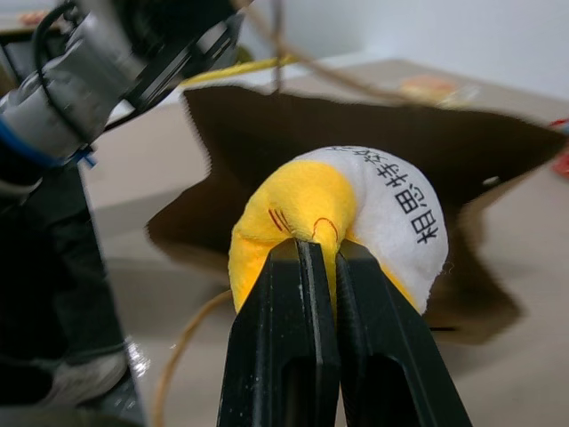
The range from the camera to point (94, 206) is 16.5 inches.
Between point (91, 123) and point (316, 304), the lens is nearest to point (316, 304).
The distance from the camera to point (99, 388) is 35.0 inches.
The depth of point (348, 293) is 2.7 inches.
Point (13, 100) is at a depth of 9.3 inches.
